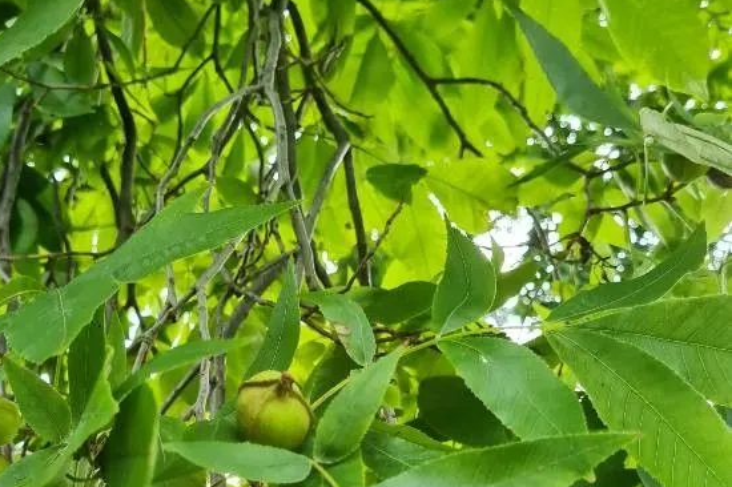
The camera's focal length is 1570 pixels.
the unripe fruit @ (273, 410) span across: 0.032 meters
